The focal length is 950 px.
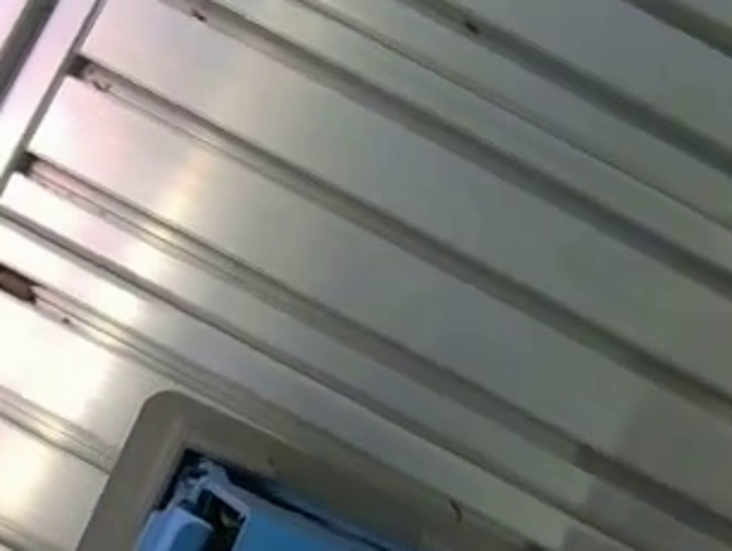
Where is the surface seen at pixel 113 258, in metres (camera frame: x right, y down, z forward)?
(-0.090, -0.006, 0.332)

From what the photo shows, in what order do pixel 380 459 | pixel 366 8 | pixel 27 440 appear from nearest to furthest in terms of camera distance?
1. pixel 27 440
2. pixel 380 459
3. pixel 366 8

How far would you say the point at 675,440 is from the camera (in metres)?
0.357

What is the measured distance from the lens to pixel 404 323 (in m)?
0.346

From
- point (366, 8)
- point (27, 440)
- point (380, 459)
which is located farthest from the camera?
point (366, 8)

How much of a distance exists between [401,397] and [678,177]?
12.9cm

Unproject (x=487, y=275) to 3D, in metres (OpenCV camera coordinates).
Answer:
(0.043, 0.001, 0.355)

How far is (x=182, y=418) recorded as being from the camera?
31.8 cm

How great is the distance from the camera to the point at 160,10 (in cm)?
34.6

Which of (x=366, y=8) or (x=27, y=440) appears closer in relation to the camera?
(x=27, y=440)

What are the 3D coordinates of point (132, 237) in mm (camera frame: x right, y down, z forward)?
(-83, -14, 334)

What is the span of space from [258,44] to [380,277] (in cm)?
9.6

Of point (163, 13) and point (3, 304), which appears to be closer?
point (3, 304)

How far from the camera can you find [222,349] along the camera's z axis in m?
0.334

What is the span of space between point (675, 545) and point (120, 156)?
24.3cm

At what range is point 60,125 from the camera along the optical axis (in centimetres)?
33.4

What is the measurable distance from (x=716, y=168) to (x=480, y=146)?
87 millimetres

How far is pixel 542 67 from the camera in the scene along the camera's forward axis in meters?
0.369

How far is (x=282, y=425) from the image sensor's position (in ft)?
1.094

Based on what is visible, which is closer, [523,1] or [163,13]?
[163,13]

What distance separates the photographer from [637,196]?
1.204 feet

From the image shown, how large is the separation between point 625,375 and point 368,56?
0.148 metres

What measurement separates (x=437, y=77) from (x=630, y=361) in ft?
0.407
